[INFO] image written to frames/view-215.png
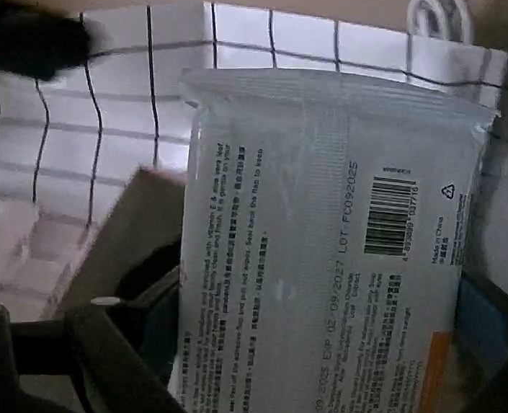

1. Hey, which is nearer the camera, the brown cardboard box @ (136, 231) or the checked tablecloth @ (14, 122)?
the brown cardboard box
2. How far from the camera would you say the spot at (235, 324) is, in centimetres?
11.0 centimetres
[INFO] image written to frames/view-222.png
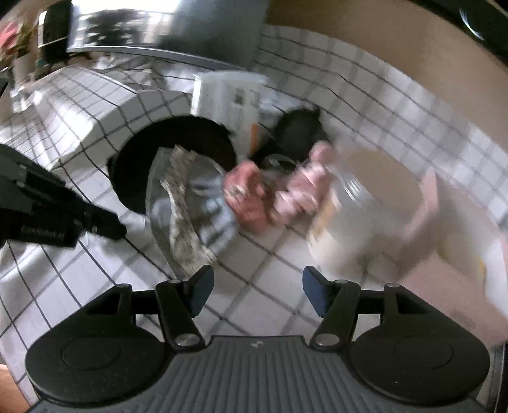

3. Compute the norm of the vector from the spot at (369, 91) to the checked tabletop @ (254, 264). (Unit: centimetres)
33.3 centimetres
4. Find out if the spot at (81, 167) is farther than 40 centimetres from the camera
no
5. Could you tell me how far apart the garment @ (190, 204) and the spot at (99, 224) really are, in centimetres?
8.4 centimetres
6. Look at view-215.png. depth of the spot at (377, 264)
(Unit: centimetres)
10.9 centimetres
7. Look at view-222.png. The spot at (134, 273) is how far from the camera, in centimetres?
17.7 centimetres
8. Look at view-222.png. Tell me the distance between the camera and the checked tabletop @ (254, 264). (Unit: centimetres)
20.7 centimetres
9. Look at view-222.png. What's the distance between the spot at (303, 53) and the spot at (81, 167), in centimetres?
38.4 centimetres
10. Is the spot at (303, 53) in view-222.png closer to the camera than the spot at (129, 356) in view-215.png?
no
